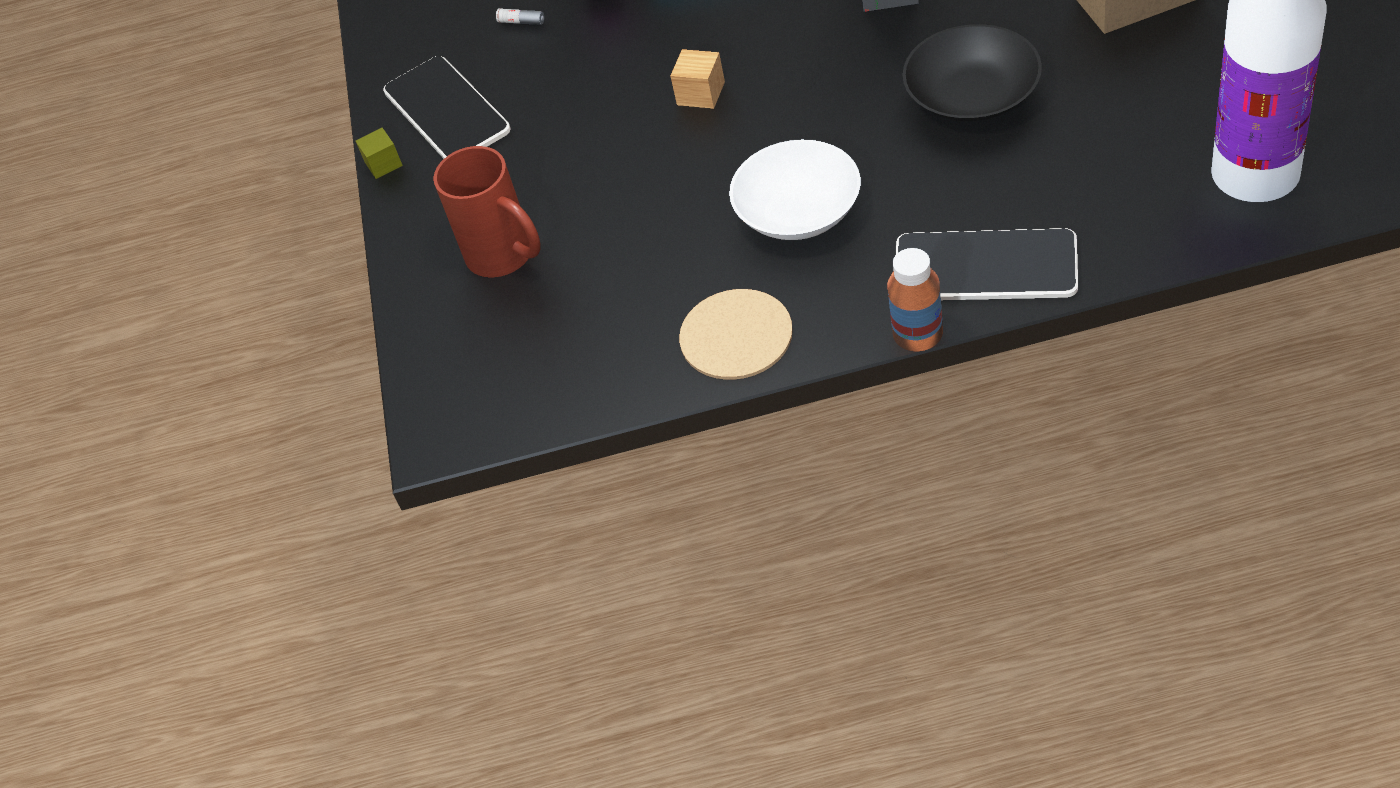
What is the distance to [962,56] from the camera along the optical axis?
5.511ft

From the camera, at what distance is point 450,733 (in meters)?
2.096

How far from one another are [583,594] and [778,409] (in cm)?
76.5

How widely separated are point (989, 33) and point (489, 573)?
0.976 m

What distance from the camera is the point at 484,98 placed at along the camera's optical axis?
1757 mm

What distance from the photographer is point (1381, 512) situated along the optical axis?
2.080 meters

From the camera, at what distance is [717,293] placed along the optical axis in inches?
60.95

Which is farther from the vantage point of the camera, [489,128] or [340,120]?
[340,120]

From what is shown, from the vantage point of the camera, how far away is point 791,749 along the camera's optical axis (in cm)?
201.2

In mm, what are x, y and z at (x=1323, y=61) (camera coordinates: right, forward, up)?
(581, 1611, 310)

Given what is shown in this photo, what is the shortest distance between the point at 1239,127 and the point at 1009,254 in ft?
0.716

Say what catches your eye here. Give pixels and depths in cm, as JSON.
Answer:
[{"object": "mug", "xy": [487, 214], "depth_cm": 154.8}, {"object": "phone", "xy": [1000, 262], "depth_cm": 151.2}]

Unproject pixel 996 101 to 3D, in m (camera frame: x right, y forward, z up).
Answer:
(0.281, 1.641, 0.277)

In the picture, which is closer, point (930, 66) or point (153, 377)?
point (930, 66)

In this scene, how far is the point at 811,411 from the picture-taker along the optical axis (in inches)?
90.90

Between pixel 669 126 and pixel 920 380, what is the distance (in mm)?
736

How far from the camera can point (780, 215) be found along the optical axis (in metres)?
1.595

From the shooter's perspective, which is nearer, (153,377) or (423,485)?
(423,485)
